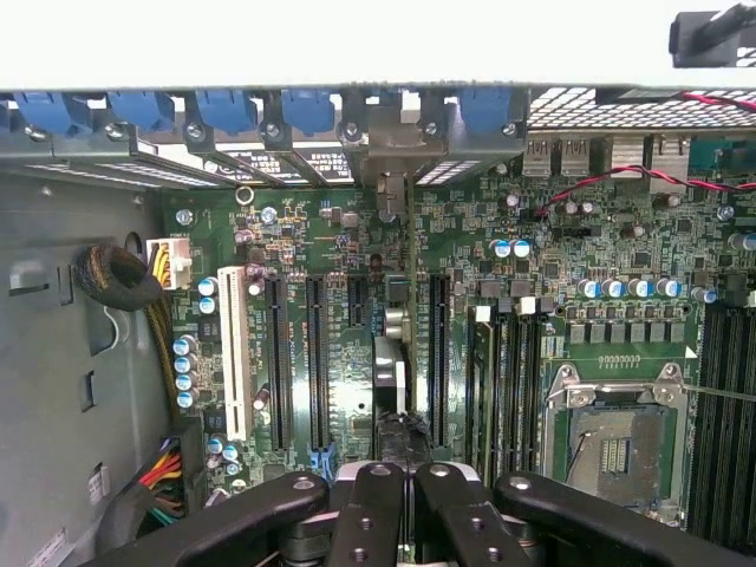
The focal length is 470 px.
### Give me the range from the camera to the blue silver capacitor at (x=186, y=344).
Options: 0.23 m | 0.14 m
0.23 m

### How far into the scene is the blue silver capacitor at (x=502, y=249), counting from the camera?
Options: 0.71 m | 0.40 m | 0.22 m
0.22 m

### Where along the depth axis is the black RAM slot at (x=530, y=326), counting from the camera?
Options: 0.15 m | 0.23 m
0.23 m

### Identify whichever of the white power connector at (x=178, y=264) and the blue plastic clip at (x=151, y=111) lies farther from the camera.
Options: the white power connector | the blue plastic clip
the white power connector

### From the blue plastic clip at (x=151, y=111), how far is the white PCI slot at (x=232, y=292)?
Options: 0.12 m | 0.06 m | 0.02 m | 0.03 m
0.12 m

